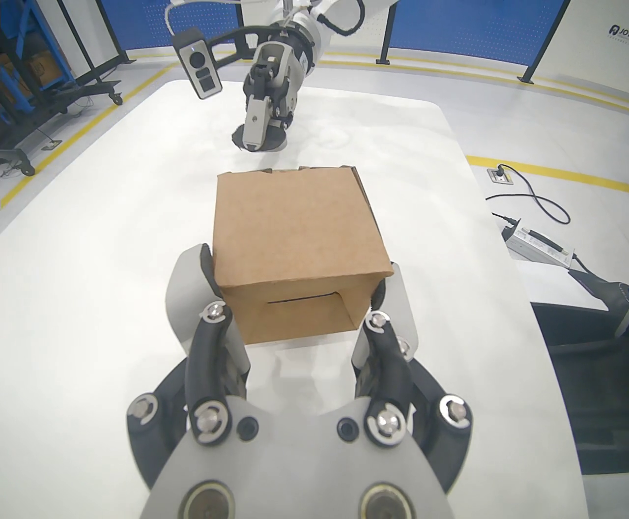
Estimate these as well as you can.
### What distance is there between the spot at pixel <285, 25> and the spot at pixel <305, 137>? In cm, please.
14.3 centimeters

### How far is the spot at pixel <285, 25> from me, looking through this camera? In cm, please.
25.2 centimeters

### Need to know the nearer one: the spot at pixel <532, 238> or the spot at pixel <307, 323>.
the spot at pixel <307, 323>

